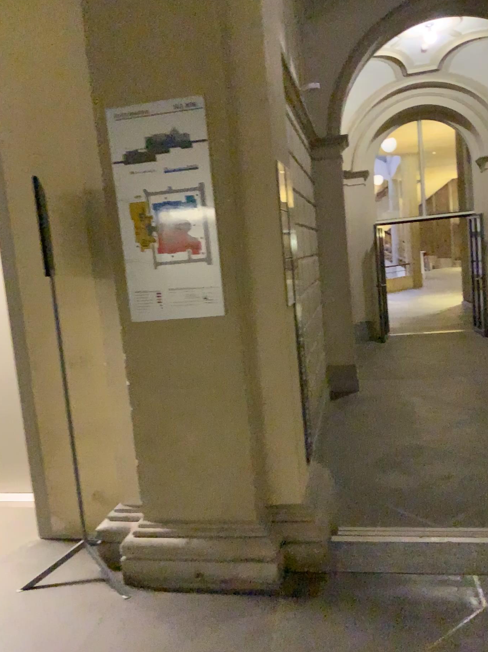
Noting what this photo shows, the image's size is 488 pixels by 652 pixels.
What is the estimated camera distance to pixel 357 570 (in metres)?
2.53

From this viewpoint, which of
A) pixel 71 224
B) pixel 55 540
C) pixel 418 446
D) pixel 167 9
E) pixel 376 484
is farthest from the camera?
pixel 418 446

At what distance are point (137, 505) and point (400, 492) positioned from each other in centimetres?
219

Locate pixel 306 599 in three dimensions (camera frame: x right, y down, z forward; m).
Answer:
(0.26, 1.12, 2.36)

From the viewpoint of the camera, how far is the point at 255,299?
252 cm

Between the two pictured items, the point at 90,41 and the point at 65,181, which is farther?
the point at 65,181

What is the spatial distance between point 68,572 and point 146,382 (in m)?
1.00

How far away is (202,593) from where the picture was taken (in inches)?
97.1

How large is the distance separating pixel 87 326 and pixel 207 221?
95 cm

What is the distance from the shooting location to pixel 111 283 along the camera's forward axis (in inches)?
112

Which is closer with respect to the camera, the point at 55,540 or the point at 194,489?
the point at 194,489

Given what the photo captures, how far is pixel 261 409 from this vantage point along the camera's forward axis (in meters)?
2.54

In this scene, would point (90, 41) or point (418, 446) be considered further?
point (418, 446)

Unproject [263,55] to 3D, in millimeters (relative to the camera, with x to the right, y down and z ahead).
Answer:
(86, -1176, 2447)

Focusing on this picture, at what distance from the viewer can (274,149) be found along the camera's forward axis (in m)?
2.51

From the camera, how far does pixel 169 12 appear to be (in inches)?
90.7

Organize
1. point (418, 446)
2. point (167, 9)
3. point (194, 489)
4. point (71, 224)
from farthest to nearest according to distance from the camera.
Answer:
1. point (418, 446)
2. point (71, 224)
3. point (194, 489)
4. point (167, 9)

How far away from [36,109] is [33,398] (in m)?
1.47

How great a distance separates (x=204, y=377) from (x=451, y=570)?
1347 mm

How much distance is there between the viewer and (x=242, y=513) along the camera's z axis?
99.8 inches

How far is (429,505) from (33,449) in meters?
2.58

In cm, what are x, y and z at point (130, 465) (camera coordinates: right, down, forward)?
(-56, 68, 282)

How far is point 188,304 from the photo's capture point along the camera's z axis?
8.00ft
